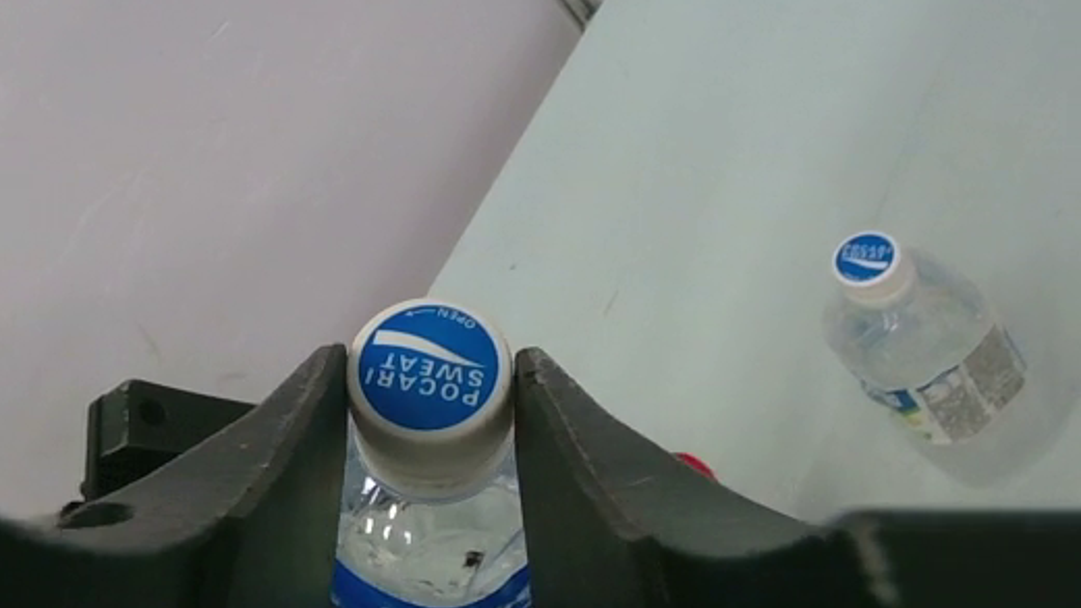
### The small bottle at pixel [913, 330] less wide than 10 centimeters?
Yep

### Work out which of the small bottle at pixel [913, 330] and the large bottle at pixel [430, 555] is closer to the camera.
The large bottle

### Distance of the white cap at pixel [430, 364] from the lens?
13.7 centimeters

